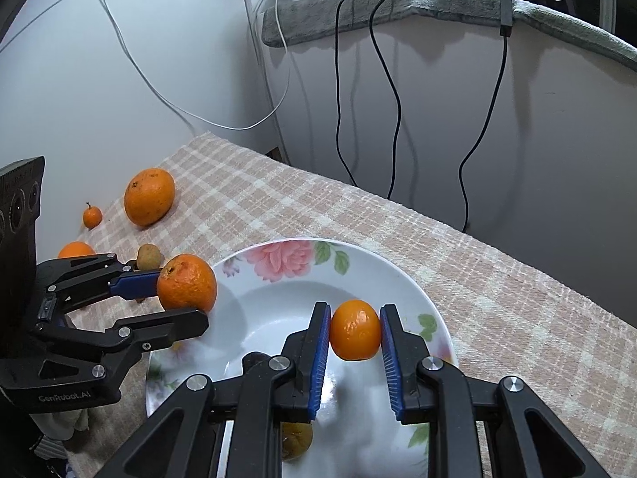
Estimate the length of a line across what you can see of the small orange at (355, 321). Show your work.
Actual span ≈ 2.7 cm
Edge pixels: (354, 361), (357, 299)
Span in the image = √((357 - 354)² + (361 - 299)²) = 62 px
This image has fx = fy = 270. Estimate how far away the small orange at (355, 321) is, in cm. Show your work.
Distance = focal length × actual span / span in the image = 270 × 2.7 / 62 = 11.8 cm
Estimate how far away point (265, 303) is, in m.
0.167
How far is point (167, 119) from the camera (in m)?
0.355
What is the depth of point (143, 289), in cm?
13.5
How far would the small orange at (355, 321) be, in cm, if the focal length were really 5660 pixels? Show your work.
Distance = focal length × actual span / span in the image = 5660 × 2.7 / 62 = 246.5 cm
